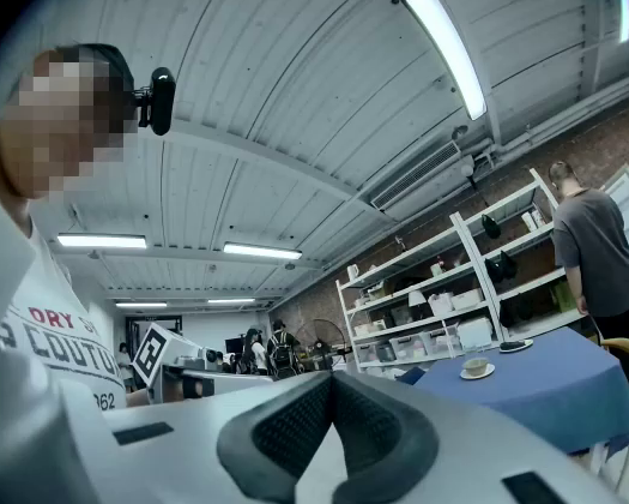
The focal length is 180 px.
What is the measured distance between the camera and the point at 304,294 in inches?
181.82

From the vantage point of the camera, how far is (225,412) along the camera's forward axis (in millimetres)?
57

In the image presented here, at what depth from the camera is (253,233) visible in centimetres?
276.2

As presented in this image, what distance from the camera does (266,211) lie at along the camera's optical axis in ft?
7.988

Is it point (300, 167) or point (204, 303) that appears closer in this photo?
point (300, 167)

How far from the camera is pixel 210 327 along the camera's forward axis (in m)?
4.830

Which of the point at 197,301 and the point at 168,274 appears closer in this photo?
the point at 168,274

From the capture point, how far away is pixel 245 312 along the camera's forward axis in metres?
5.556

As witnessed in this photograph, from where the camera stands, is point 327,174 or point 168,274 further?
point 168,274

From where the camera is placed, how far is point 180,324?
447.1 centimetres

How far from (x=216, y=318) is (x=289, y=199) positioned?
4.660 meters

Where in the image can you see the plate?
[526,342]

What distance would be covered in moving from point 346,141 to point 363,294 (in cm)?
237.3

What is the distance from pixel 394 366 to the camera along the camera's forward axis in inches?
73.50

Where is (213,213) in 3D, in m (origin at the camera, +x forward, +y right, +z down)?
(2.206, -1.283, -0.517)

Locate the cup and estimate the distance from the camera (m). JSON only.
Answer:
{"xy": [475, 369], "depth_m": 0.446}

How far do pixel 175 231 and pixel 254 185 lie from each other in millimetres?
1338

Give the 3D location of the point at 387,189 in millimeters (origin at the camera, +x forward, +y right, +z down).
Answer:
(2143, 900, -817)

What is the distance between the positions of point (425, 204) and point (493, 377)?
2486mm
